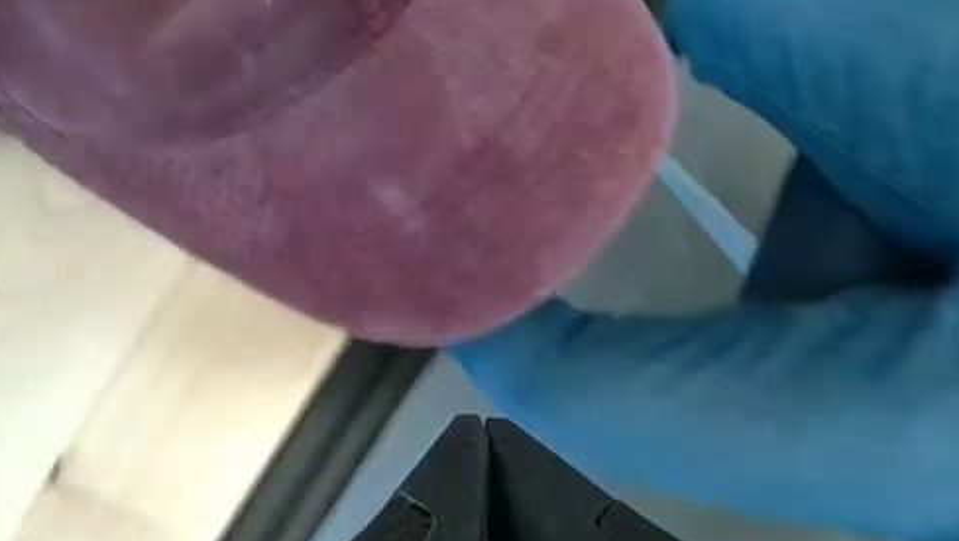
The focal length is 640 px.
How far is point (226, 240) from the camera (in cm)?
16.4
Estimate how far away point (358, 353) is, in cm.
20.0
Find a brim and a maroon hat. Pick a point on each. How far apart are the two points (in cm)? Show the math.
Brim: pixel (411, 199), depth ≈ 15.7 cm
Maroon hat: pixel (384, 138), depth ≈ 15.0 cm
Offset across the image ≈ 1.4 cm
Depth offset = 15.7 - 15.0 = 0.7 cm
Straight-line distance = √(offset across the image² + depth offset²) = √(1.4² + 0.7²) = 1.6 cm
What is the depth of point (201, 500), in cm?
19.6
